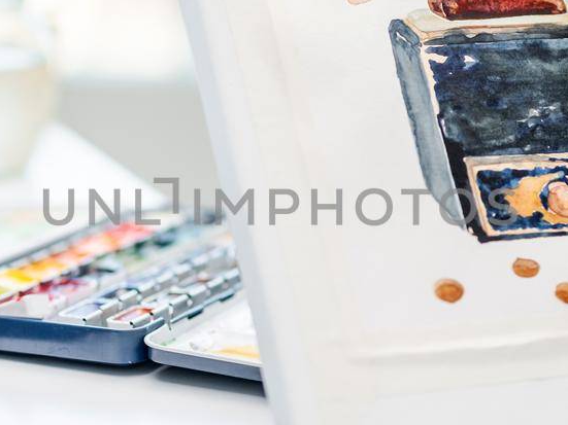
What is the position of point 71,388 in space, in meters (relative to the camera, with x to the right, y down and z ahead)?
(-0.12, 0.10, 0.80)

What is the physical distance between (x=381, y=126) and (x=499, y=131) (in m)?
0.07

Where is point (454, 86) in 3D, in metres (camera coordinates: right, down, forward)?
(0.09, -0.07, 0.78)

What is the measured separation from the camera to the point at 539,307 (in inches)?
28.9

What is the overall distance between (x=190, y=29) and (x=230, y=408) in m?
0.21

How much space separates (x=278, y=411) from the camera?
0.66 meters

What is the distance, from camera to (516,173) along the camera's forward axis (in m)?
0.77

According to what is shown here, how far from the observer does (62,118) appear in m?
2.49

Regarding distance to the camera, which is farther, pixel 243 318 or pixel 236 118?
pixel 243 318

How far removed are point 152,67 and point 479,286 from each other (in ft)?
5.97

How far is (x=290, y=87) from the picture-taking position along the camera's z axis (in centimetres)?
73

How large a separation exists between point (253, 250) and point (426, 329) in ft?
0.32

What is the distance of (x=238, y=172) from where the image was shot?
27.3 inches

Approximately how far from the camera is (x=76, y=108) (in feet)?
8.17

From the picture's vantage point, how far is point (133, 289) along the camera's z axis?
2.91 ft

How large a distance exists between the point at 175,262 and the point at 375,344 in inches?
12.0

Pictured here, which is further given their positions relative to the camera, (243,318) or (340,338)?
(243,318)

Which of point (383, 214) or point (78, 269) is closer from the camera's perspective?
point (383, 214)

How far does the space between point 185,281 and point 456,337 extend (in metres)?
0.27

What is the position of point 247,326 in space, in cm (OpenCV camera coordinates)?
(-2, 7, 85)

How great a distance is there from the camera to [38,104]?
4.17 feet
